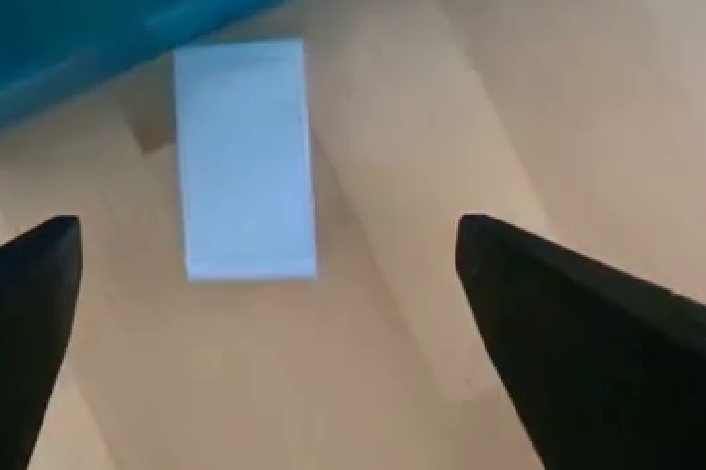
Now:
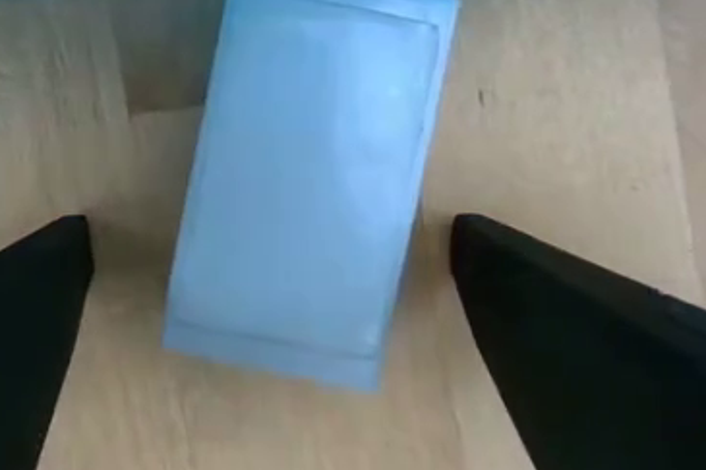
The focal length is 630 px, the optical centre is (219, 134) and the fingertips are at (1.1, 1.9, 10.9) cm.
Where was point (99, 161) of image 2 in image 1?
[133, 186]
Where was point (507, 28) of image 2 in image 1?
[352, 42]
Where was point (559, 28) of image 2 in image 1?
[383, 32]
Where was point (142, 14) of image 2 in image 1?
[135, 96]
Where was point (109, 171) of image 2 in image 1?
[140, 191]
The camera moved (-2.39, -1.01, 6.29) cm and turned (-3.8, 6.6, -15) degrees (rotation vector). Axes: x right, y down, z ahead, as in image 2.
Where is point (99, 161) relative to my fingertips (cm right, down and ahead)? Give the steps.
In image 1: (133, 186)
Lens distortion: small
With the camera's turn undone = (133, 186) rotated by (3.8, -6.6, 15) degrees = (53, 111)
Shift in y = 111 - 161 = -50 px
Pixels from centre = 111 - 134 = -23 px
Depth = (focal length * move down - pixels from centre * move ahead) / shift = (630 * (-1.01) - (-23) * 6.29) / (-50) = (-636.3 - (-144.67)) / (-50) = -491.63 / (-50) = 9.8 cm
Right of the camera = (x - centre x) * depth / focal length = (99 - 219) * 9.8 / 630 = -1.9 cm
Down from the camera = (y - centre y) * depth / focal length = (161 - 134) * 9.8 / 630 = 0.4 cm
From the fingertips = (right, down, depth) - fingertips = (-1.9, 0.4, 9.8) - (1.1, 1.9, 10.9) = (-3.0, -1.5, -1.1) cm
Would closing now pinch that exact spot? maybe
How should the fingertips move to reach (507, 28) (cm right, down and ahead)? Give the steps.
In image 1: (352, 42)
Lens distortion: small
With the camera's turn undone = (352, 42) rotated by (3.8, -6.6, 15) degrees = (304, 30)
Shift in x = 304 - 507 = -203 px
Pixels from centre = 304 - 219 = 85 px
Depth = (focal length * move right - pixels from centre * move ahead) / shift = (630 * (-2.39) - 85 * 6.29) / (-203) = (-1505.7 - 534.65) / (-203) = -2040.35 / (-203) = 10.1 cm
Right of the camera = (x - centre x) * depth / focal length = (507 - 219) * 10.1 / 630 = 4.6 cm
Down from the camera = (y - centre y) * depth / focal length = (28 - 134) * 10.1 / 630 = -1.7 cm
From the fingertips = (right, down, depth) - fingertips = (4.6, -1.7, 10.1) - (1.1, 1.9, 10.9) = (3.5, -3.6, -0.8) cm
Would closing now pinch that exact spot? no
